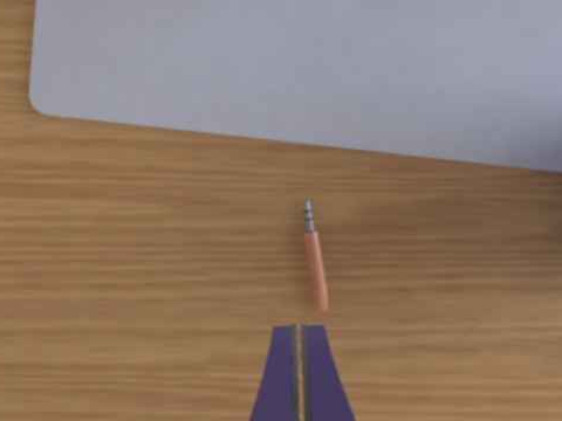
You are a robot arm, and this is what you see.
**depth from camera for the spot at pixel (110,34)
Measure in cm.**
24.3

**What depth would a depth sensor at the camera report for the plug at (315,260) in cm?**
25.3

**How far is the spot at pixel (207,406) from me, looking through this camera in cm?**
26.1

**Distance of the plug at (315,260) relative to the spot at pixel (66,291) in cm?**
11.0

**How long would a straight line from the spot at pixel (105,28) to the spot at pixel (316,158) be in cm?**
10.5

